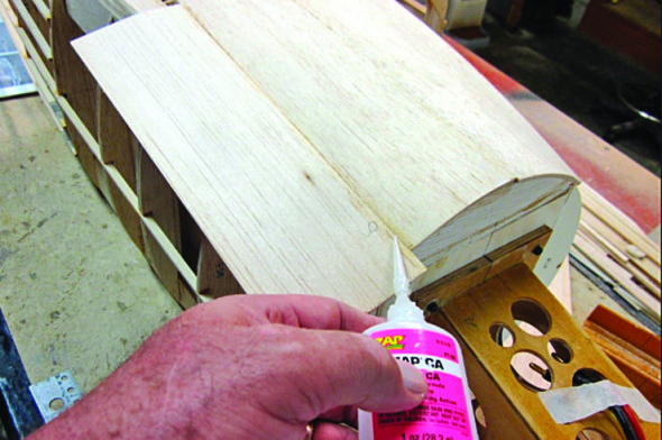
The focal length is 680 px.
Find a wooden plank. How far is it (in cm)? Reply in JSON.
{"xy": [246, 158], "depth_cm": 32.3}
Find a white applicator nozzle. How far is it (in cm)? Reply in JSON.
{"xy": [402, 291], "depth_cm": 25.4}
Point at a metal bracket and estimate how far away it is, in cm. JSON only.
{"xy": [56, 395], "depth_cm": 35.2}
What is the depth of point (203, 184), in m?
0.32
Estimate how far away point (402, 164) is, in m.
0.31
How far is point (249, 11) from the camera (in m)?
0.39
